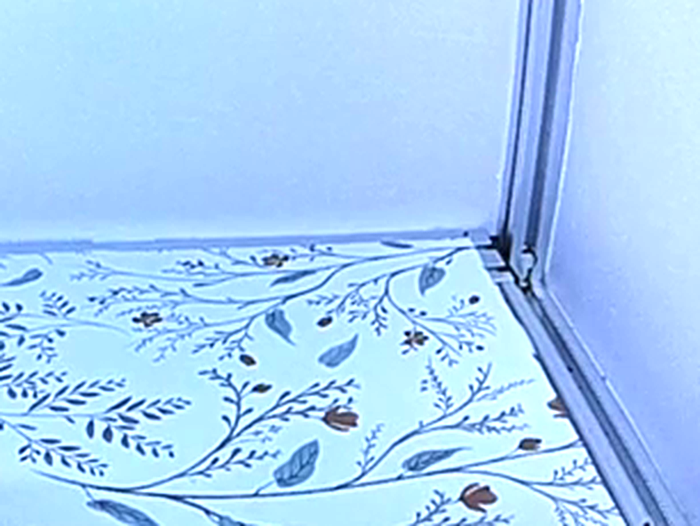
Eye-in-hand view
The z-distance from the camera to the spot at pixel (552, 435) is 0.34 m.
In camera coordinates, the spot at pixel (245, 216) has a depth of 0.52 m.
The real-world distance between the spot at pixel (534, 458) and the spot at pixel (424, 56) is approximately 0.27 m.
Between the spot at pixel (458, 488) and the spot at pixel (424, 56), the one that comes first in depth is the spot at pixel (458, 488).
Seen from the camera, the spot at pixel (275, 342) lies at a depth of 0.40 m.
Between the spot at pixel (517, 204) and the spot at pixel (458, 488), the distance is 0.26 m.
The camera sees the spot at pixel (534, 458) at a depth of 0.33 m.
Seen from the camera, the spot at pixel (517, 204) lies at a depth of 0.53 m.
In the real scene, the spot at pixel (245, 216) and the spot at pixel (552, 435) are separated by 0.27 m, point to point.
